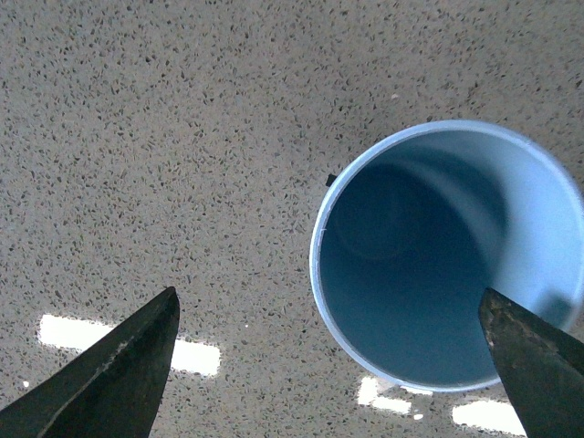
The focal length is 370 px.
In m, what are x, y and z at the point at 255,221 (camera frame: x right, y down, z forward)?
(-0.020, -0.002, 0.209)

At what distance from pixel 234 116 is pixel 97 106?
0.079 meters

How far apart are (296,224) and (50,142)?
149mm

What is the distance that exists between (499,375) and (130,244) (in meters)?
0.193

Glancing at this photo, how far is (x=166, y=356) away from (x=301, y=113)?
0.150 meters

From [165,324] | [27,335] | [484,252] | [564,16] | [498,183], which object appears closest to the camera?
[165,324]

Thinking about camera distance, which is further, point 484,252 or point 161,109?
point 161,109

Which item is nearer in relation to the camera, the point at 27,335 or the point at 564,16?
the point at 564,16

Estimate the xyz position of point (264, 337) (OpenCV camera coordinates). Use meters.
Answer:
(-0.016, 0.067, 0.216)

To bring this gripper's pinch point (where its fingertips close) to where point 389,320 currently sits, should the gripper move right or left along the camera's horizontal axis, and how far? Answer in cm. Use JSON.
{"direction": "right", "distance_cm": 2.9}

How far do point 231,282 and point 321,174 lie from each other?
8.1cm

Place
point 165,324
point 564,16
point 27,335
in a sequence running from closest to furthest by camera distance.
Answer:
point 165,324, point 564,16, point 27,335

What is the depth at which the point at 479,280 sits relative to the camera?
0.145 m

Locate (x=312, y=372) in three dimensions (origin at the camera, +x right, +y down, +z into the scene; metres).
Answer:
(0.012, 0.088, 0.217)

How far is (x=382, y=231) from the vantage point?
206 mm

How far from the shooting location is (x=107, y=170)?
20.8 centimetres

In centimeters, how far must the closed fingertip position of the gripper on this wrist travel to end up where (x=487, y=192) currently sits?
7.9

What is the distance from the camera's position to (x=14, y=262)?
0.712ft

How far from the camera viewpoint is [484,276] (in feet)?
0.467

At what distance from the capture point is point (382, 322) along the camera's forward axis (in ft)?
0.447

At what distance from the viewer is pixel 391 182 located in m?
0.202

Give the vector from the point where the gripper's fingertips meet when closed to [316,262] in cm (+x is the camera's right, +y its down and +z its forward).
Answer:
(-0.2, -1.1, 0.0)

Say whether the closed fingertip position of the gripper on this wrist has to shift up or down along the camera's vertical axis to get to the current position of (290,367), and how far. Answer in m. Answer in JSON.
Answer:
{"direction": "down", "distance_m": 0.064}

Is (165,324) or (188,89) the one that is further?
(188,89)

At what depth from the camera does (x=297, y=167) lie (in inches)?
8.06

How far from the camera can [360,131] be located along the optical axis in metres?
0.201

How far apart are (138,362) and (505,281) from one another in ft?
0.398
